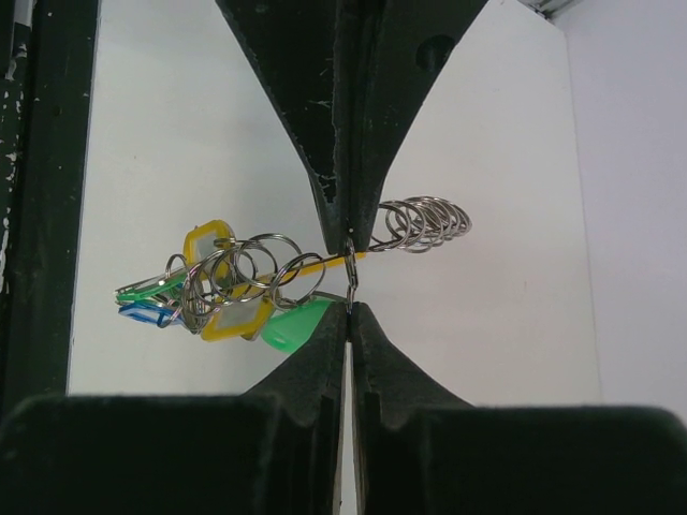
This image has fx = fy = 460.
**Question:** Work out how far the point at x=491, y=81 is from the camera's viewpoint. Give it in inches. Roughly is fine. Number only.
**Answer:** 25

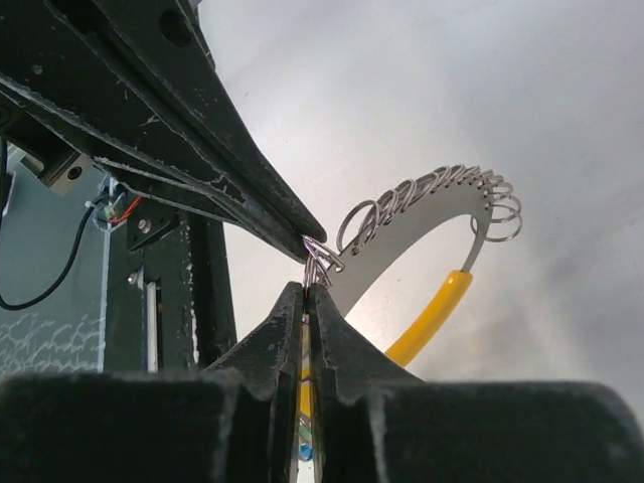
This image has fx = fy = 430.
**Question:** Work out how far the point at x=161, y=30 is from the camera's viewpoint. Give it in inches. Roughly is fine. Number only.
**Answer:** 4

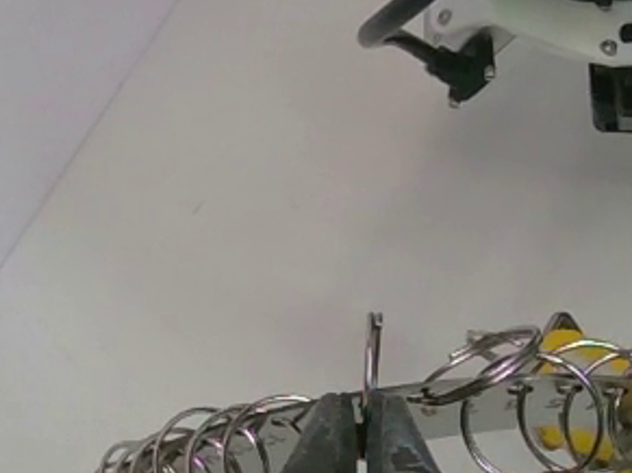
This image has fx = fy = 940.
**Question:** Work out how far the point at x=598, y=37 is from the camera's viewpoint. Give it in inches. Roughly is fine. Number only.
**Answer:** 12

